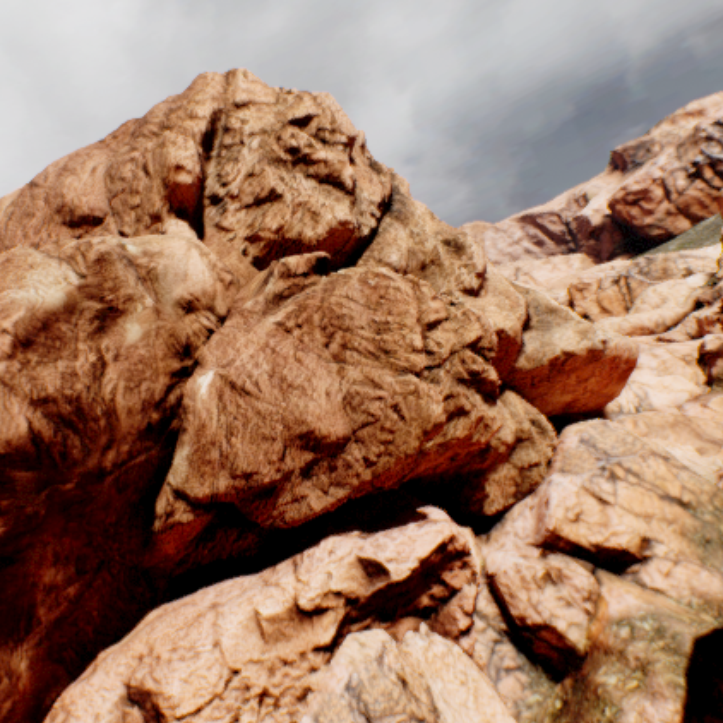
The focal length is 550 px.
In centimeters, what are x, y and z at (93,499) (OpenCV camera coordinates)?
(-829, 421, 1653)

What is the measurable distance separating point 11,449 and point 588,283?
6563cm

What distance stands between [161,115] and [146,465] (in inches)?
737

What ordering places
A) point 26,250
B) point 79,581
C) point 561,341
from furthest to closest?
1. point 561,341
2. point 79,581
3. point 26,250

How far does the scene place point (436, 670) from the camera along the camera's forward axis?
2202 cm

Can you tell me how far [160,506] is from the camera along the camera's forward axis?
64.5ft

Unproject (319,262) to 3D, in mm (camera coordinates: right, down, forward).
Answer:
(-1913, -4390, 23734)

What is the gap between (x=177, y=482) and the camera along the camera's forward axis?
63.9ft

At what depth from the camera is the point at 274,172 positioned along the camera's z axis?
82.4 ft

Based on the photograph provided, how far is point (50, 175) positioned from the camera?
2707cm

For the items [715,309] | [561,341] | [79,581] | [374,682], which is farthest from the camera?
[715,309]

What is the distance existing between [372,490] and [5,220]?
23.4 meters

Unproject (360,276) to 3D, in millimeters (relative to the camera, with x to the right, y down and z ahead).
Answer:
(-115, -3550, 22430)

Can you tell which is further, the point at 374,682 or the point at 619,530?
the point at 619,530

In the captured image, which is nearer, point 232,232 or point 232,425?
point 232,425

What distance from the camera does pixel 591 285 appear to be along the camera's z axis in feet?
220

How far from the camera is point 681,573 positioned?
896 inches

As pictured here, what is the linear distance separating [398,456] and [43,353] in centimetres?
1257

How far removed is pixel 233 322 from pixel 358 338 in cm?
512

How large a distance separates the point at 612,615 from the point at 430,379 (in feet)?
33.7

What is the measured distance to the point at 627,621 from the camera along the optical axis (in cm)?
2157

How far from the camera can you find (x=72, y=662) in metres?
18.1

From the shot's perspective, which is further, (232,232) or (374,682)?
(232,232)
